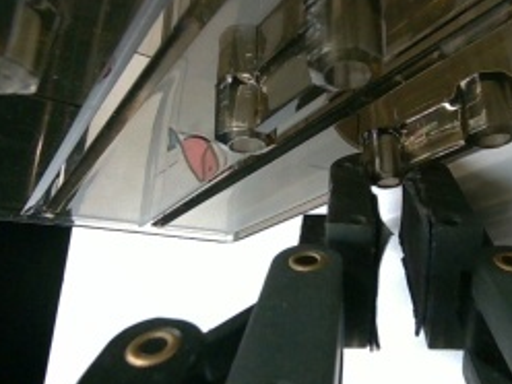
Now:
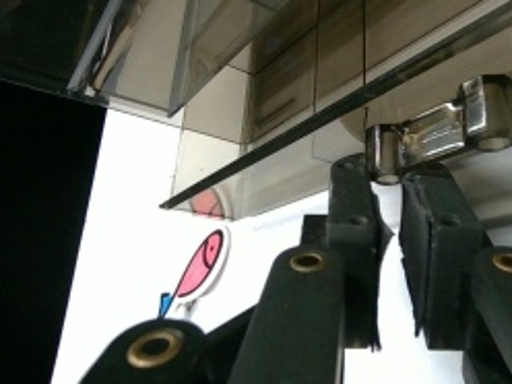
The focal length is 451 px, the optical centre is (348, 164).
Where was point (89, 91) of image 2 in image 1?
[48, 214]
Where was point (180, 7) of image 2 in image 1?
[142, 152]
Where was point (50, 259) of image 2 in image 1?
[29, 319]
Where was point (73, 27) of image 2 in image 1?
[18, 172]
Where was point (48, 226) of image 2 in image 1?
[26, 284]
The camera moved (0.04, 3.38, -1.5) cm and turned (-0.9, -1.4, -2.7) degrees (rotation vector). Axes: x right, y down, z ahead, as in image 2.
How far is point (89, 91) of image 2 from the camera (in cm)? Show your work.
In image 1: (48, 214)
Lens distortion: small
Corrected for the turn = (48, 214) rotated by (0.9, 1.4, 2.7) degrees = (62, 192)
Disparity in y = 192 - 91 = 101 px
Pixels from centre = 192 - 164 = 28 px
Depth = (focal length * move down - pixels from centre * move ahead) / disparity = (451 * 3.38 - 28 * (-1.5)) / 101 = (1524.38 - (-42)) / 101 = 1566.38 / 101 = 15.5 cm
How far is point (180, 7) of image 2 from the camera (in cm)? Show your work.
In image 1: (142, 152)
Lens distortion: small
Corrected for the turn = (142, 152) rotated by (0.9, 1.4, 2.7) degrees = (156, 136)
Disparity in y = 136 - 7 = 129 px
Pixels from centre = 136 - 164 = -28 px
Depth = (focal length * move down - pixels from centre * move ahead) / disparity = (451 * 3.38 - (-28) * (-1.5)) / 129 = (1524.38 - 42) / 129 = 1482.38 / 129 = 11.5 cm
